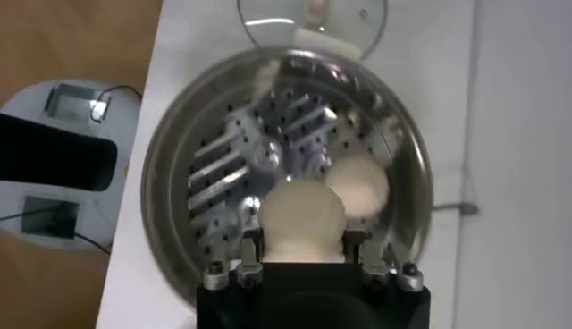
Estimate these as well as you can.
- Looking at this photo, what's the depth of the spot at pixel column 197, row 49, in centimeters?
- That's 52.2 cm.
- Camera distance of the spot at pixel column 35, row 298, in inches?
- That's 44.6 in.
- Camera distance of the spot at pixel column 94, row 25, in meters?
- It's 1.226 m away.
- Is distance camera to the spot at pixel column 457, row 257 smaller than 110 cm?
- Yes
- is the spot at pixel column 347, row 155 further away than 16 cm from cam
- Yes
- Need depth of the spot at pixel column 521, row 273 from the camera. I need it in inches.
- Approximately 16.6 in.
